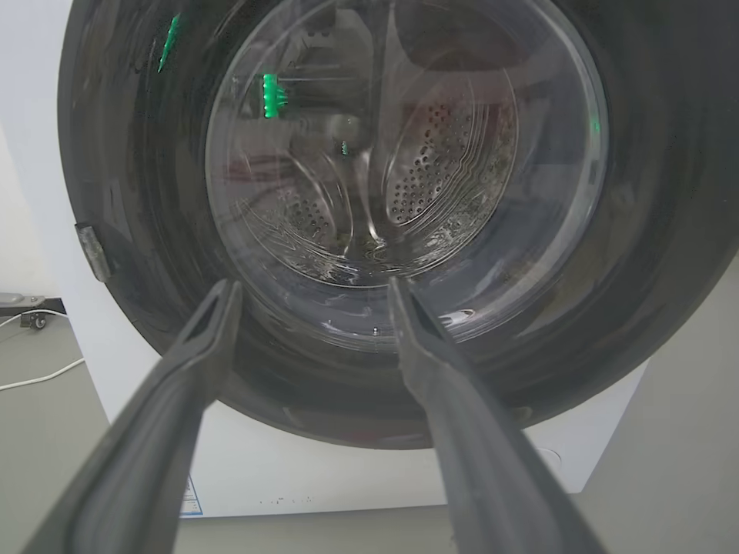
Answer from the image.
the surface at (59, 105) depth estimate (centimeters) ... 22.3
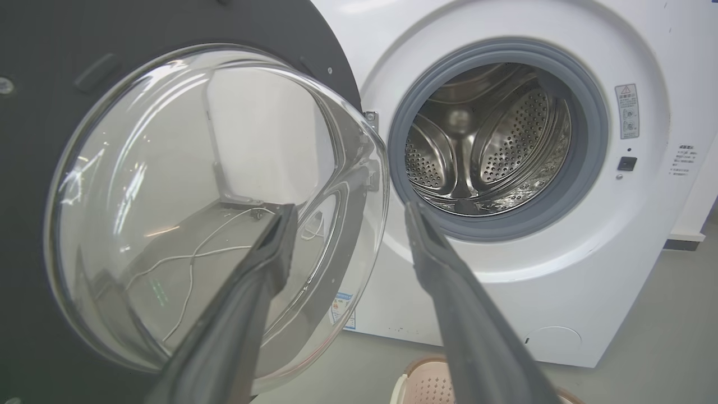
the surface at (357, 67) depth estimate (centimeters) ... 43.3
